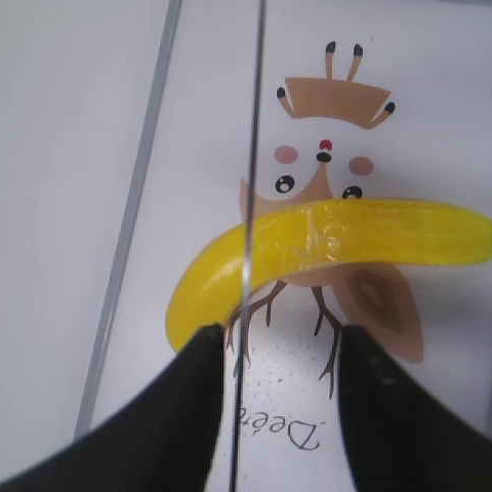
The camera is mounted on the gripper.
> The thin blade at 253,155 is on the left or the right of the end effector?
Left, no doubt.
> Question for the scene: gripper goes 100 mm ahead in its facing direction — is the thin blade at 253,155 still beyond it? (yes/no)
yes
